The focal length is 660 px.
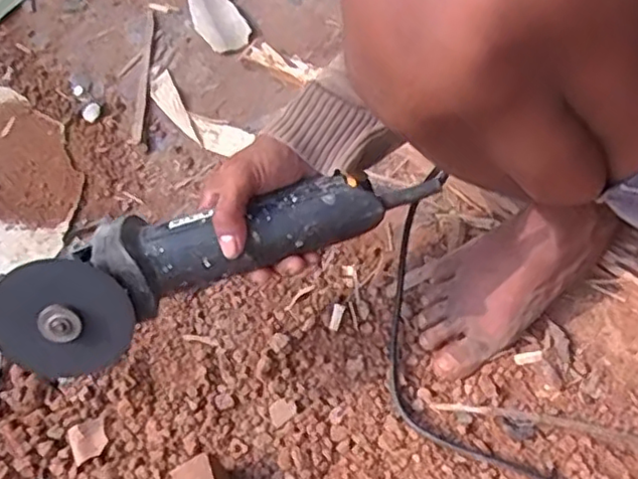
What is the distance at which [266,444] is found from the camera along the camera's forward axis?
59.7 cm

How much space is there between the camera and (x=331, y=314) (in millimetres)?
650

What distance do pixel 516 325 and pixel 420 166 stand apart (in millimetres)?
212

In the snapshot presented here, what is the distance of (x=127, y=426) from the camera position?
0.61 meters

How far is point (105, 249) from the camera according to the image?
1.575ft

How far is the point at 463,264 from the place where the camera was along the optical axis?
2.116 ft

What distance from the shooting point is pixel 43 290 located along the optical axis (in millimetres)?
456

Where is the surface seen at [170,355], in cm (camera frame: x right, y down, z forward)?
(-14.5, 11.3, 65.3)

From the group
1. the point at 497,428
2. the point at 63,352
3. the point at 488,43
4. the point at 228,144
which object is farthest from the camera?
the point at 228,144

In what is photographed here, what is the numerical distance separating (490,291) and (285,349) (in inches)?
7.88

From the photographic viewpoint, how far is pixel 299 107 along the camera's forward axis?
19.89 inches

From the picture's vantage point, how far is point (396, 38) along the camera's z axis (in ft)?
0.81

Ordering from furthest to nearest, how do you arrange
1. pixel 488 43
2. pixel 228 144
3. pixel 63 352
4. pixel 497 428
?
pixel 228 144, pixel 497 428, pixel 63 352, pixel 488 43

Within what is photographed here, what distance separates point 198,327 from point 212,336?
18mm

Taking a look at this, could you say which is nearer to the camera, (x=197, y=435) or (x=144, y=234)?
(x=144, y=234)

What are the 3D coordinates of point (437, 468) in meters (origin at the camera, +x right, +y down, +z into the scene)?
(0.100, 0.193, 0.570)

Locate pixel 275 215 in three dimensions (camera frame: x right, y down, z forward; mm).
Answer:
(-32, -18, 490)

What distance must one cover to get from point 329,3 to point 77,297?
1.813ft

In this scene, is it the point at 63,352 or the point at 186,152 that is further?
the point at 186,152

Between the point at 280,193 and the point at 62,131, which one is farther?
the point at 62,131

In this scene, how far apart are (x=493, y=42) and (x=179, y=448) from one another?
48.2cm

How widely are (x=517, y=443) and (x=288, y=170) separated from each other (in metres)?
0.31

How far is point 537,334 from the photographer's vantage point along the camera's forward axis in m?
0.62
